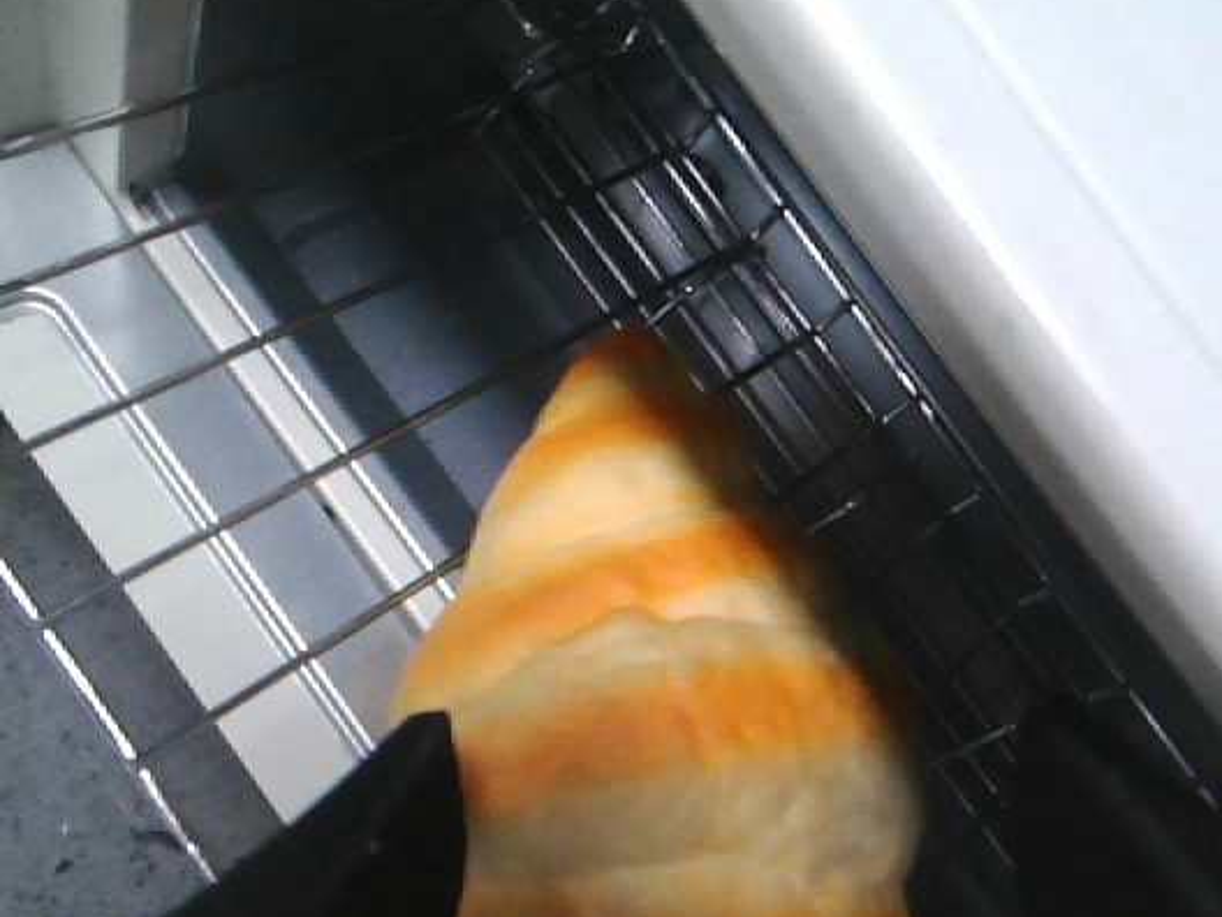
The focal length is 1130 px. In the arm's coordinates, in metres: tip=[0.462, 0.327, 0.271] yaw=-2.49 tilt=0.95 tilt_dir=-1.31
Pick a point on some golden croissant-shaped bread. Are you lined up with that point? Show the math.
Golden croissant-shaped bread: at (686, 779)
Where the gripper would land, going straight down: (687, 819)
Offset right in the picture ~ -0.001 m
Offset up in the picture ~ 0.004 m
Picture right, in the arm's axes = (cos(yaw), sin(yaw)) = (cos(-2.49), sin(-2.49)) = (-0.795, -0.606)
Picture up, in the arm's axes = (-sin(yaw), cos(yaw)) = (0.606, -0.795)
Move = offset right * picture right + offset up * picture up = -0.001 * (-0.795, -0.606) + 0.004 * (0.606, -0.795) = (0.003, -0.003) m
Target = tip + move = (0.462, 0.327) + (0.003, -0.003) = (0.465, 0.324) m
Length of the move = sqrt(0.003**2 + (-0.003)**2) = 0.004 m
Lined up (within 0.02 m)? 0.004 < 0.02, so yes
